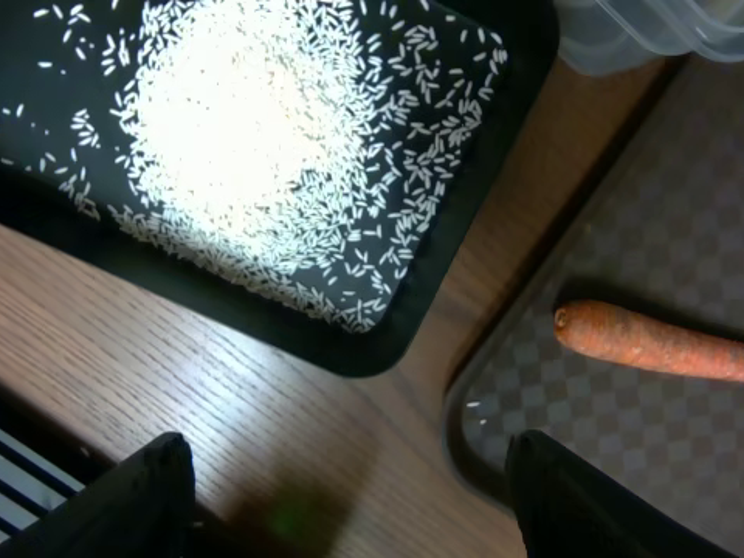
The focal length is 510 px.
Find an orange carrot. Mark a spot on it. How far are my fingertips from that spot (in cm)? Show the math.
Where the fingertips would meet: pixel (341, 458), depth: about 9.5 cm
Orange carrot: pixel (606, 332), depth: about 24.0 cm
Ahead = object depth - fingertip depth = 24.0 - 9.5 = 14.5 cm
Right of the fingertips: about 12.5 cm
Down from the fingertips: about -0.9 cm
Total distance = sqrt(ahead^2 + right^2 + down^2) = sqrt(14.5^2 + 12.5^2 + (-0.9)^2) = 19.2 cm
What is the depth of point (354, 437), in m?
0.284
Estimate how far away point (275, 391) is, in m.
0.280
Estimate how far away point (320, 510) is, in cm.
29.3
